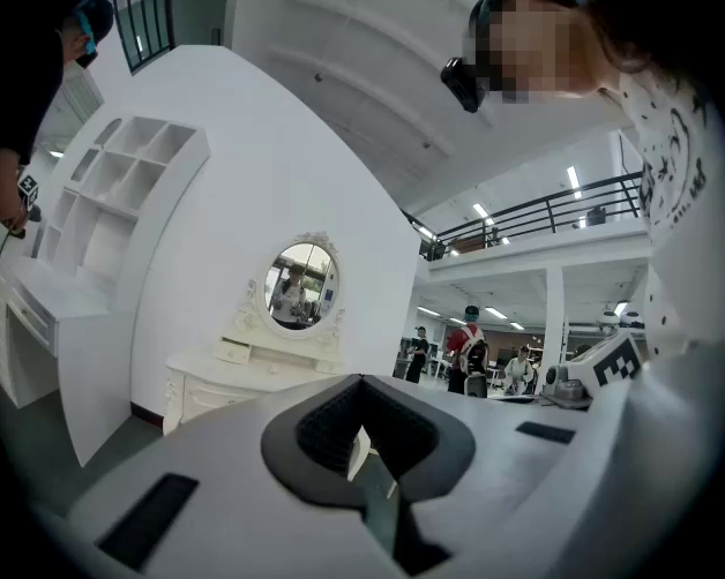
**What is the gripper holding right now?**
Nothing

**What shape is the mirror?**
The mirror is oval, nearly round.

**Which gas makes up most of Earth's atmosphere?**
Nitrogen

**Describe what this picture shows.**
A wide-angle view from a gripper shows white furniture, including a vanity and a desk with shelves, in a large indoor space with several people and an upper level with a black railing.

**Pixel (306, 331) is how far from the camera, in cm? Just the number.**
104.3

